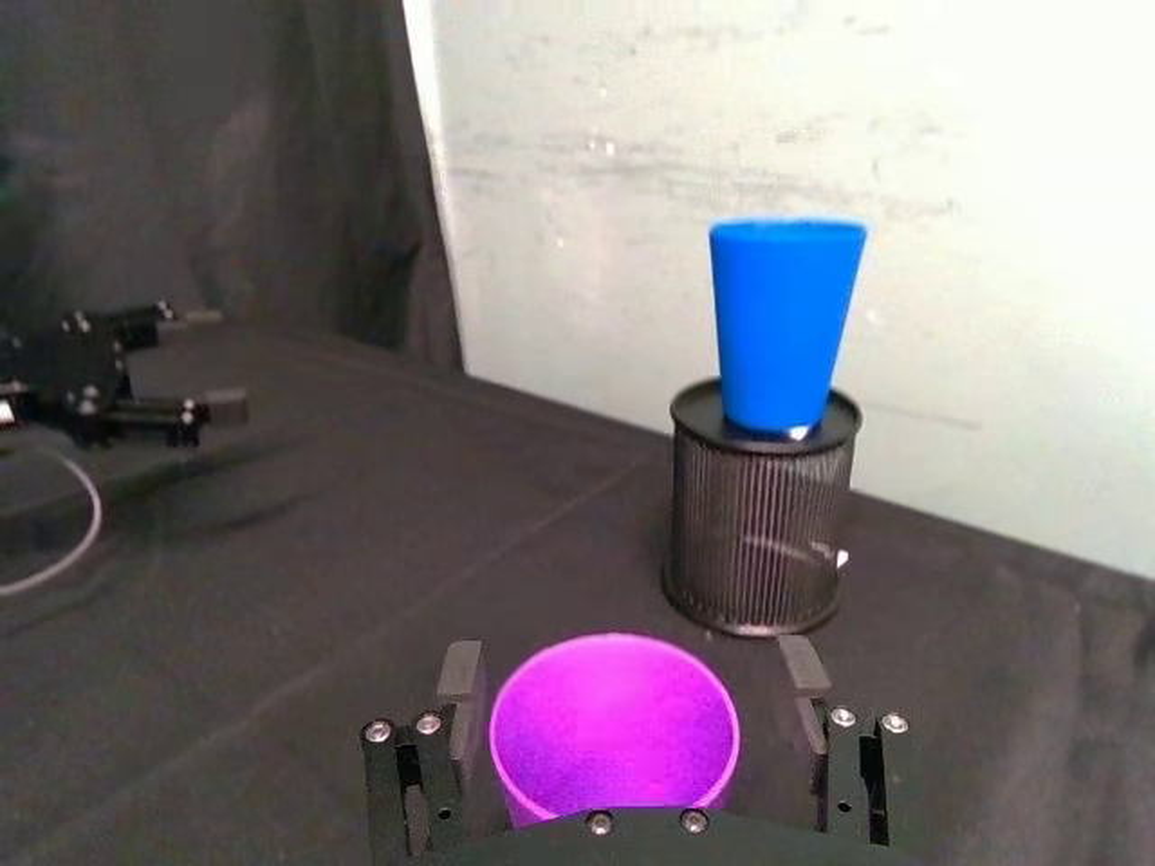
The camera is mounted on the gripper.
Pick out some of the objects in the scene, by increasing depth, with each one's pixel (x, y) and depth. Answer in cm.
blue cup: [784, 285]; 27.2 cm
black mesh pen holder: [757, 551]; 30.9 cm

